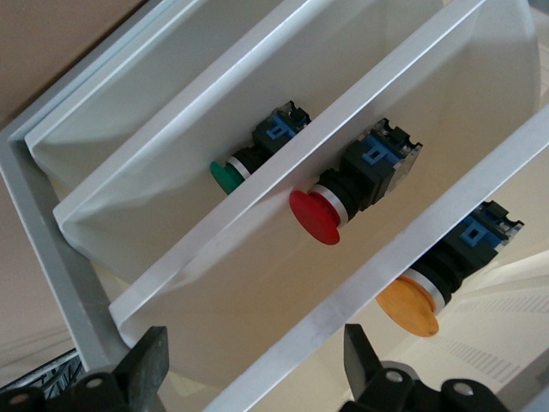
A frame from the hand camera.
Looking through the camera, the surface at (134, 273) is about 20.4 centimeters away.
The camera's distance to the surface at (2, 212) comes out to 26.4 centimeters.
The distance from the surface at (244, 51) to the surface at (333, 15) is 6.5 centimeters.
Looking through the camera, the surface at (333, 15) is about 20.2 centimeters away.
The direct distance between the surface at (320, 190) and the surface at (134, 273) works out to 12.4 centimeters.
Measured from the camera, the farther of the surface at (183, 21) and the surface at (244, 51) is the surface at (183, 21).
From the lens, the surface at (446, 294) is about 16.7 centimeters away.
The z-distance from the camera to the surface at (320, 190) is 18.7 centimeters.
